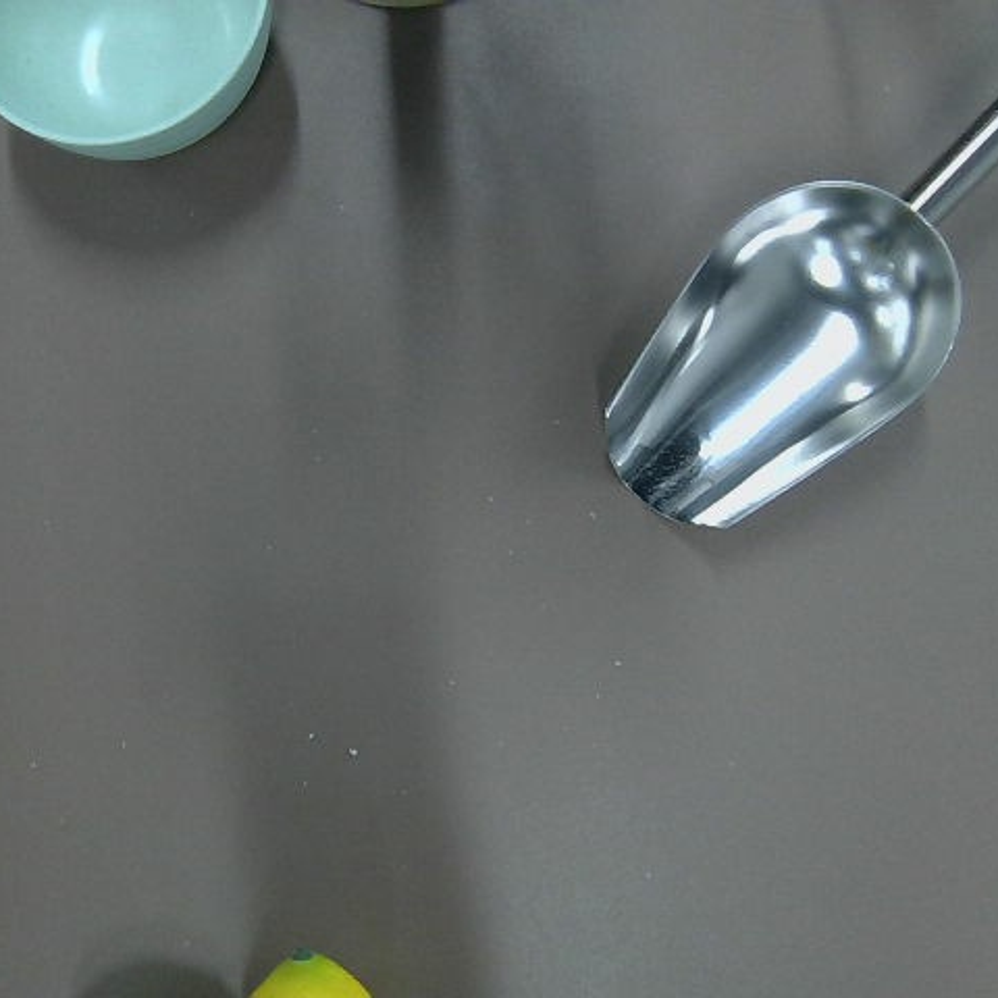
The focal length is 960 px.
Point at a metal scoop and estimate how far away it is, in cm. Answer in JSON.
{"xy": [813, 323], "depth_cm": 38.4}
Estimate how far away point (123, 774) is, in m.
0.41
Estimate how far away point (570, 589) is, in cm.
40.6
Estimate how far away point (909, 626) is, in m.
0.39
